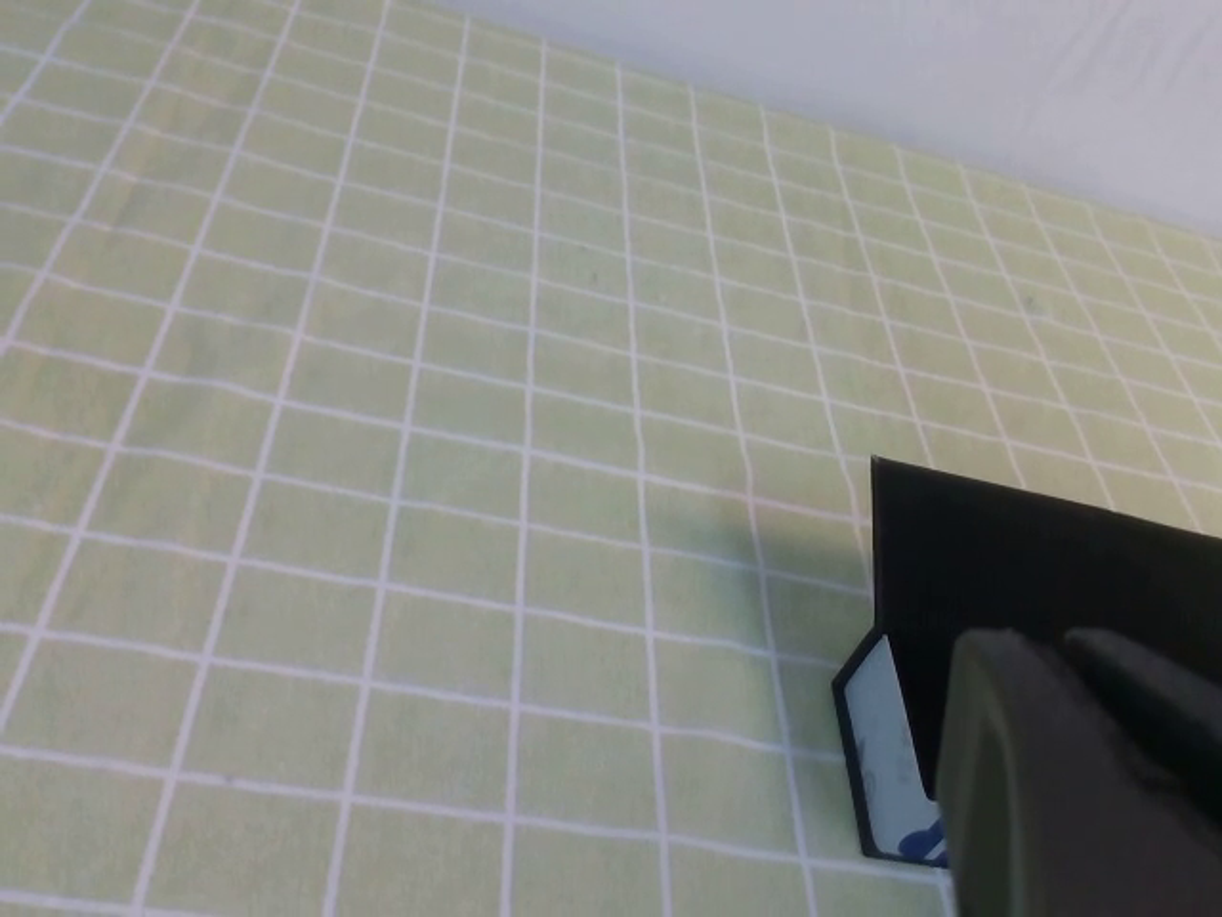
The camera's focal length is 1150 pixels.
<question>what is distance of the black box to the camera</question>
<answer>401 mm</answer>
